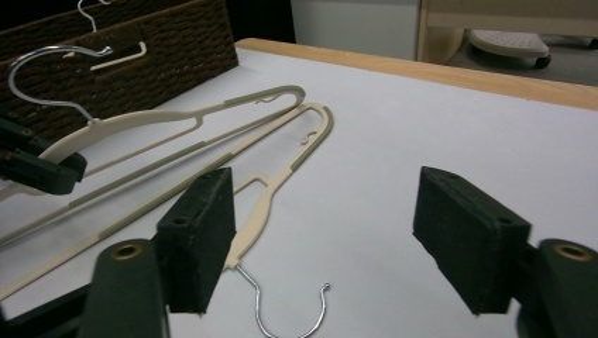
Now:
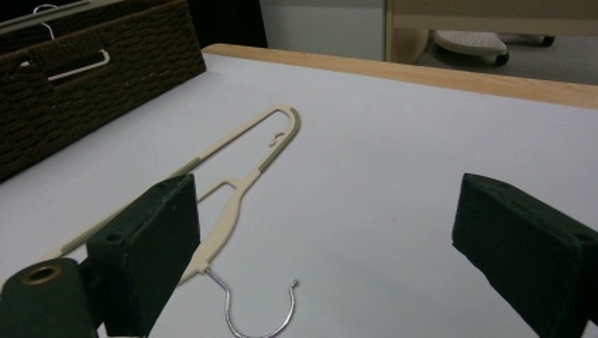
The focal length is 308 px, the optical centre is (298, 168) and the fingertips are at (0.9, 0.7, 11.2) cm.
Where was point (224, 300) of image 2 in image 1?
[254, 299]
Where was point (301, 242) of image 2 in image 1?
[331, 244]
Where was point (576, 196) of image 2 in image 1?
out of view
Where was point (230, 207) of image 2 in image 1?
[261, 205]
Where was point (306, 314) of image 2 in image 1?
[335, 318]
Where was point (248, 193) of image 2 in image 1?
[280, 191]
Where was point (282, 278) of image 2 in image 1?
[311, 278]
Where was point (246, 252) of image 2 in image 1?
[276, 251]
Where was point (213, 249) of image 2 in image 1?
[244, 246]
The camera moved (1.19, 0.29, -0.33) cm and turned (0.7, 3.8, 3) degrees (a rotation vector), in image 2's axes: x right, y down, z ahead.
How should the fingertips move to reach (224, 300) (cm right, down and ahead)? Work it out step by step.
In image 1: (254, 299)
Lens distortion: small
Corrected for the turn = (254, 299) rotated by (-0.7, -3.8, -3) degrees = (240, 308)
Shift in x = 240 - 224 = 16 px
Pixels from centre = 240 - 298 = -58 px
Depth = (focal length * move right - pixels from centre * move ahead) / shift = (308 * 1.19 - (-58) * (-0.33)) / 16 = (366.52 - 19.14) / 16 = 347.38 / 16 = 21.7 cm
Right of the camera = (x - centre x) * depth / focal length = (224 - 298) * 21.7 / 308 = -5.2 cm
Down from the camera = (y - centre y) * depth / focal length = (300 - 168) * 21.7 / 308 = 9.3 cm
From the fingertips = (right, down, depth) - fingertips = (-5.2, 9.3, 21.7) - (0.9, 0.7, 11.2) = (-6.1, 8.6, 10.5) cm
Would closing now pinch that exact spot? no
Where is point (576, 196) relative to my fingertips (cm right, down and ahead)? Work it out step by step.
In image 1: out of view, so can't triangulate
Depth by eye: about 22.8 cm
Right of the camera: about 20.8 cm
Down from the camera: about 2.1 cm
From the fingertips = (right, down, depth) - fingertips = (20.8, 2.1, 22.8) - (0.9, 0.7, 11.2) = (19.9, 1.4, 11.6) cm
Would closing now pinch that exact spot? no
